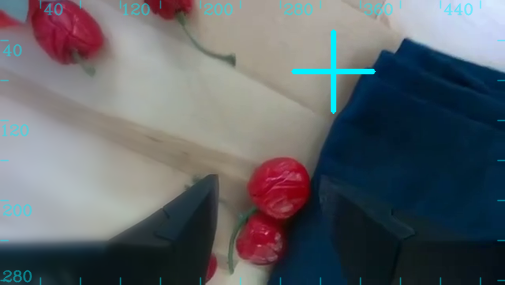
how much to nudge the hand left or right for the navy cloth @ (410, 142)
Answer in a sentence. Measured sideways from the fingers, the position of the navy cloth @ (410, 142) is 59 mm to the right.
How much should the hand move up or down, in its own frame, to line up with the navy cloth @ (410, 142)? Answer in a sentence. Measured in the wrist cam image, the navy cloth @ (410, 142)'s vertical distance from the end effector's aim line is 16 mm up.
